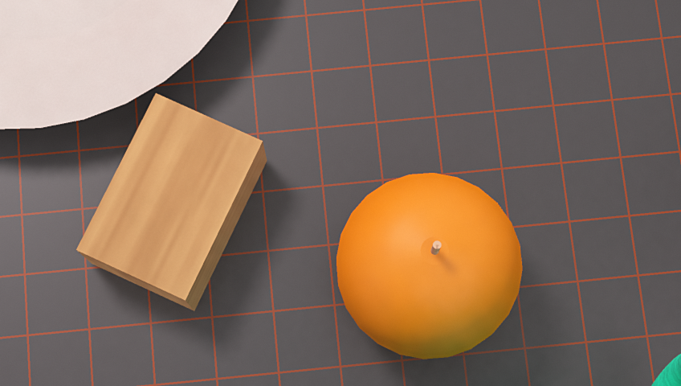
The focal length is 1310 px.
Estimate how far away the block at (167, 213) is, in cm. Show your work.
Physical size ≈ 6.0 cm
Edge pixels: (134, 282), (213, 119)
Apparent size = √((213 − 134)² + (282 − 119)²) = 181 px
Distance = focal length × physical size / apparent size = 1310 × 6.0 / 181 = 43.4 cm
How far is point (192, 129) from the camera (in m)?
0.437
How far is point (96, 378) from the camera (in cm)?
44.7
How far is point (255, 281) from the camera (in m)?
0.454
